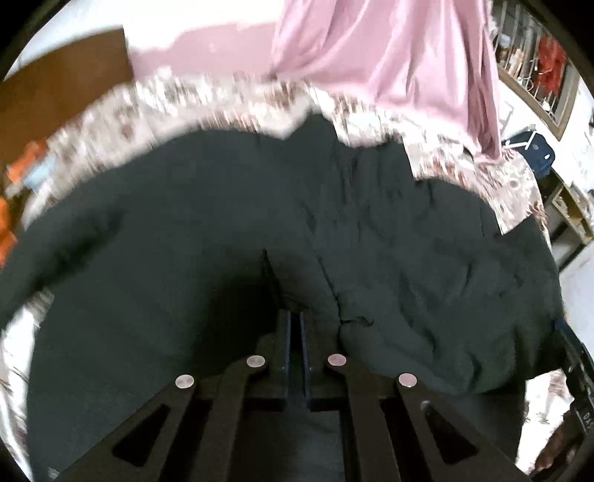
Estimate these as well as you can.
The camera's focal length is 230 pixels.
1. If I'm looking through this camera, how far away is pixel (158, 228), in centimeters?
18.1 centimeters
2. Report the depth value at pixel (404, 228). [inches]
9.7 inches
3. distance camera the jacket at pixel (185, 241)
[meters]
0.186 meters
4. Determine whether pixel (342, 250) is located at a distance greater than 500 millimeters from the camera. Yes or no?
No
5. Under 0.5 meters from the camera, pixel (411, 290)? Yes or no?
Yes
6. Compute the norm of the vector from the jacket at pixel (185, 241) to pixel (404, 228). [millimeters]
234 millimeters
